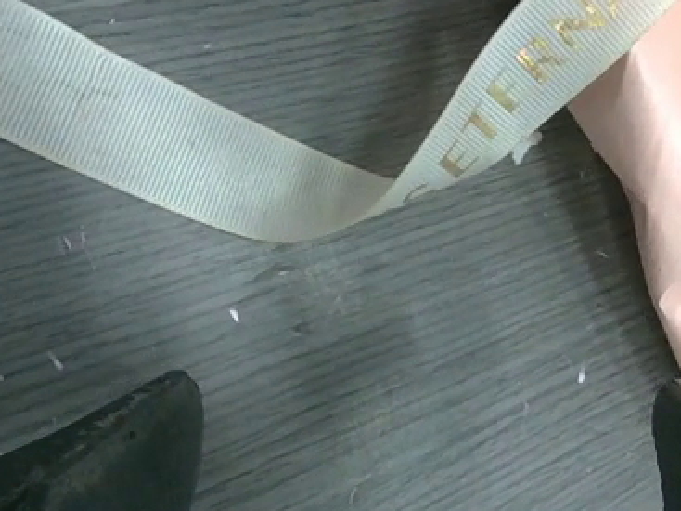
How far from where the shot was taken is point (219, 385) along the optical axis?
166mm

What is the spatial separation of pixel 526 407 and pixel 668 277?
4.9 cm

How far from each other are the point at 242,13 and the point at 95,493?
0.10m

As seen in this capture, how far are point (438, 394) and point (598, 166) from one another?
7.4 centimetres

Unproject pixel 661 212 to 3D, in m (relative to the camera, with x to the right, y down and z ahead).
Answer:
(0.069, -0.009, 0.165)

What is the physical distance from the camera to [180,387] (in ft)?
0.47

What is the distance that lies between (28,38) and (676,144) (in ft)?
0.41

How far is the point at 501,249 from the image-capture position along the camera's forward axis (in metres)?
0.19

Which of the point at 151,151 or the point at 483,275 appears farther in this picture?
the point at 483,275

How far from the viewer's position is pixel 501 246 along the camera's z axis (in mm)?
193

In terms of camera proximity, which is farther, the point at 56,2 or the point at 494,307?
the point at 494,307

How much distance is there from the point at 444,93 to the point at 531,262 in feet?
0.15

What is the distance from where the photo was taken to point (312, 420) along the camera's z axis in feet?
0.57

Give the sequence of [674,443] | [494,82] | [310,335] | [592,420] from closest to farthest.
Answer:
1. [674,443]
2. [494,82]
3. [310,335]
4. [592,420]

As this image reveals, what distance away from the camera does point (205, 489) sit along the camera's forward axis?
16.6 cm

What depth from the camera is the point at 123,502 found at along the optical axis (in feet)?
0.38

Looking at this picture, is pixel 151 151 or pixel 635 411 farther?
pixel 635 411

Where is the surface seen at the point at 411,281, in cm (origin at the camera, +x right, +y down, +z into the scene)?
(1.7, 0.6, 18.3)

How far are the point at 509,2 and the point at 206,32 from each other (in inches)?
2.93

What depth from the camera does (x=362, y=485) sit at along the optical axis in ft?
0.59

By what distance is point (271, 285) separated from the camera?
0.17m

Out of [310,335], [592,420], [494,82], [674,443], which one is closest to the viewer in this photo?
[674,443]

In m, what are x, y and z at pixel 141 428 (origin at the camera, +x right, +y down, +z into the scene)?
(-0.029, 0.026, 0.123)
